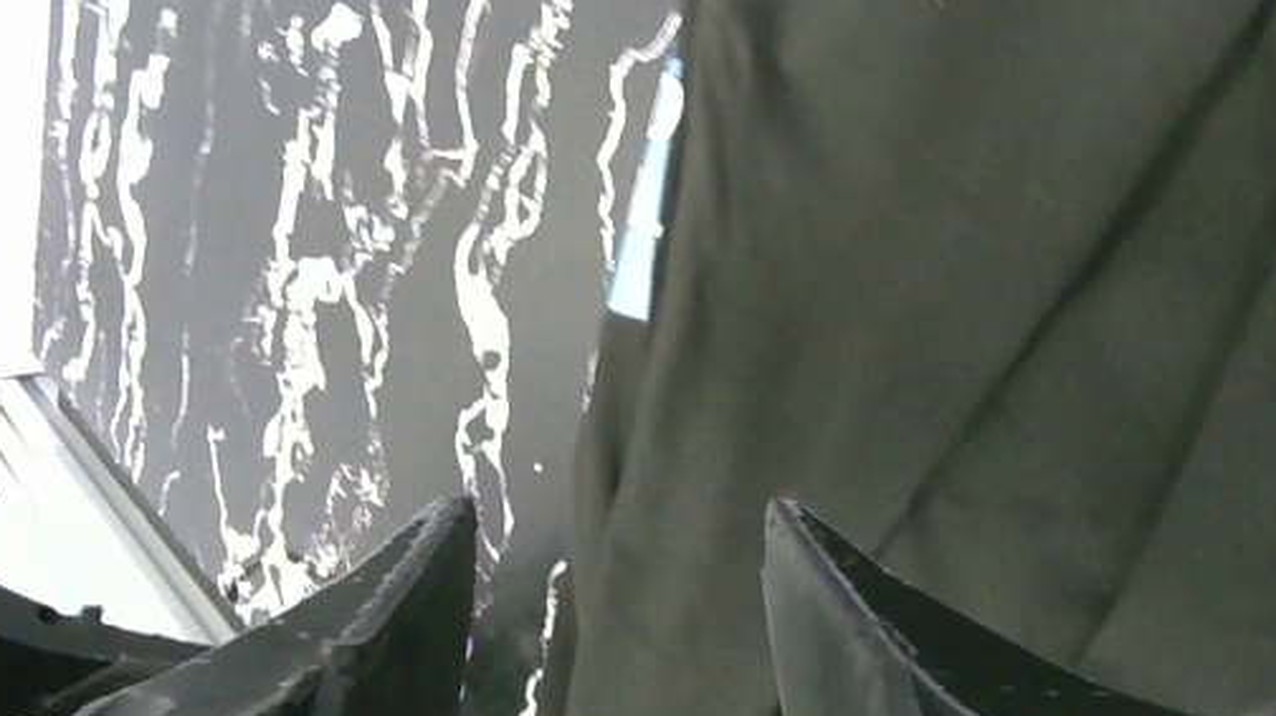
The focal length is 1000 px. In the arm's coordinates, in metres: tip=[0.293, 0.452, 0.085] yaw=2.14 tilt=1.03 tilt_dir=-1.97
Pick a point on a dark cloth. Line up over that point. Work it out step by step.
Dark cloth: pixel (1046, 244)
Going straight down, the gripper lands at: (834, 470)
Gap right in the picture ≈ 0.039 m
Gap up in the picture ≈ 0.043 m
Picture right, in the arm's axes = (cos(yaw), sin(yaw)) = (cos(2.14), sin(2.14)) = (-0.539, 0.842)
Picture up, in the arm's axes = (-sin(yaw), cos(yaw)) = (-0.842, -0.539)
Move = gap right × picture right + gap up × picture up = 0.039 × (-0.539, 0.842) + 0.043 × (-0.842, -0.539) = (-0.057, 0.010) m
New position = tip + move = (0.293, 0.452) + (-0.057, 0.010) = (0.236, 0.462) m
Distance to move = √((-0.057)² + 0.010²) = 0.058 m
Lined up already (within 0.02 m)? 0.058 ≥ 0.02, so no
